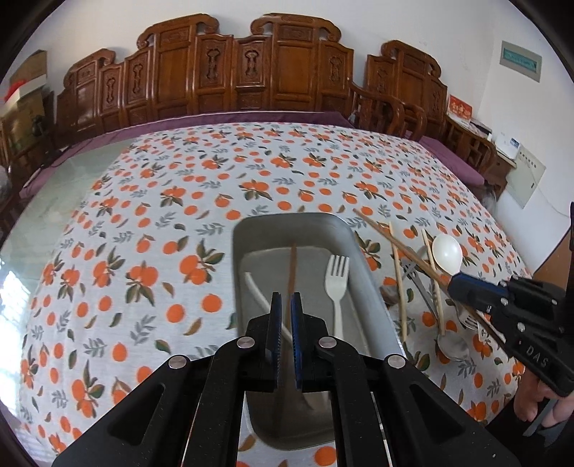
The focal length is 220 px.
The spot at pixel (x=354, y=272) from the spot at pixel (x=155, y=83), distance? [millimetres] No need to be exact.
Answer: About 1437 millimeters.
Is it the spot at pixel (x=155, y=83) or the spot at pixel (x=354, y=272) that's farther from the camera?
Answer: The spot at pixel (x=155, y=83) sits farther back.
How long would a straight line from the spot at pixel (x=422, y=98) to the spot at pixel (x=448, y=342) be? [millimetres] No need to be exact.
Answer: Estimated: 1613 millimeters.
Need depth of the spot at pixel (x=422, y=98) from the camera. [millimetres] No need to be exact.
Answer: 1065 millimeters.
